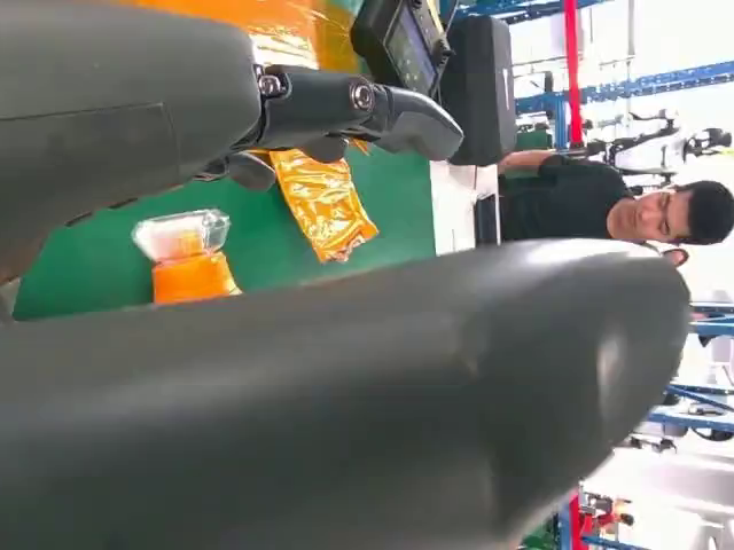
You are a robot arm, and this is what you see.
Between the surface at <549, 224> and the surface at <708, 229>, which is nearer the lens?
the surface at <708, 229>
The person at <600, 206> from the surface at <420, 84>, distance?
95 centimeters
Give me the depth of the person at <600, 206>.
141 centimeters
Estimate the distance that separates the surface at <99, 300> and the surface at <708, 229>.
140 centimeters
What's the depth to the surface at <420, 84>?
67 centimeters
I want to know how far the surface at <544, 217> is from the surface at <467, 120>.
68 centimeters
